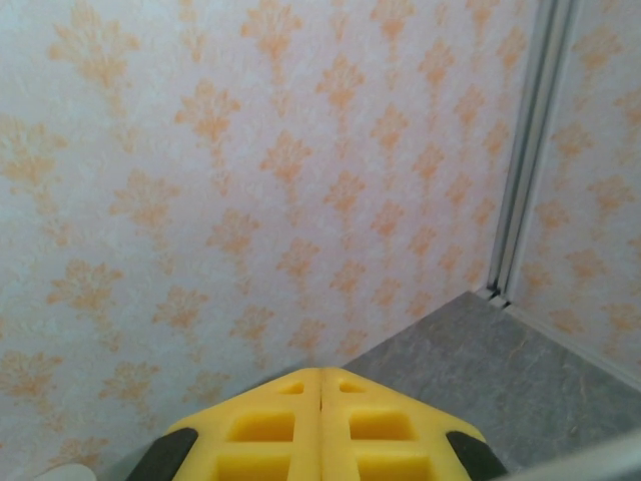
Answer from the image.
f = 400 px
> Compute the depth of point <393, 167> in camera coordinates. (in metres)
0.498 metres
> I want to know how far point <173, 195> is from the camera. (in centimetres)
35.5 centimetres
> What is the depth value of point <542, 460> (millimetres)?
463 millimetres
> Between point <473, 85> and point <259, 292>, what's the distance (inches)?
15.2 inches
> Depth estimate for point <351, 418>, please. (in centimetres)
7.0 centimetres
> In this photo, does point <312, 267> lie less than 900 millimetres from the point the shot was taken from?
yes
